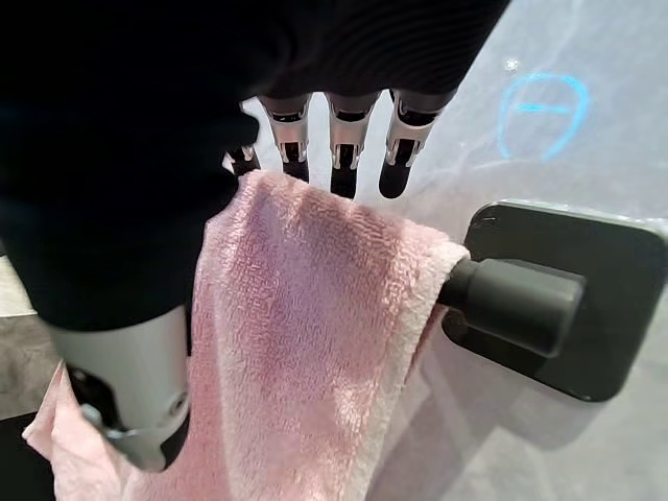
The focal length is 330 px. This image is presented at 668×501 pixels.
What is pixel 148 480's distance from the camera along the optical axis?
0.578ft

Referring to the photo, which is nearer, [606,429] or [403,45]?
[403,45]

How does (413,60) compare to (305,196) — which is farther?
(305,196)

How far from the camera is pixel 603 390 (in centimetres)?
13.6

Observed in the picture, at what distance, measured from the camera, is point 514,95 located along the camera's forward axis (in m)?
0.178

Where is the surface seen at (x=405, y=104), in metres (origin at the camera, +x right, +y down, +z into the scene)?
(0.029, -0.054, 0.111)

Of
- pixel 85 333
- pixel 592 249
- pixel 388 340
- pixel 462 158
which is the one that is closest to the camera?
pixel 85 333

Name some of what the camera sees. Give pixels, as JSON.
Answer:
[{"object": "pale wall", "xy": [564, 105]}, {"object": "pink towel", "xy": [304, 355]}, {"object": "dark wall bracket", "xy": [586, 304]}, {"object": "dark grey rail", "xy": [510, 304]}]

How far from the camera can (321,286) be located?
136 millimetres

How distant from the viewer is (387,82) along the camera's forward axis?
3.34 inches

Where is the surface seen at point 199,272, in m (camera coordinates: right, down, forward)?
(-0.060, 0.003, 0.169)

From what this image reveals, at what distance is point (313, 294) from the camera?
0.138m

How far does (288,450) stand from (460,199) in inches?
6.30

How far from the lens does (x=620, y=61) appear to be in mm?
149

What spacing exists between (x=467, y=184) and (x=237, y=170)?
0.421ft

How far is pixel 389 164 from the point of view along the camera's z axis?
5.56 inches

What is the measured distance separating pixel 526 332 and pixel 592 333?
0.067 meters

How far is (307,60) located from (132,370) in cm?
7.5
